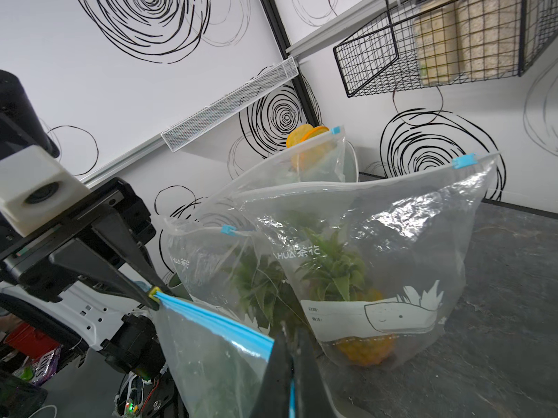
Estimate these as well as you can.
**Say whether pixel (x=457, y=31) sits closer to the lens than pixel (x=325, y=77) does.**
Yes.

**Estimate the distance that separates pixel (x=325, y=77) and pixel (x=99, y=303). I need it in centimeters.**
About 78.9 centimetres.

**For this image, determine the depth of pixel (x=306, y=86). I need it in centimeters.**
About 83.4 centimetres.

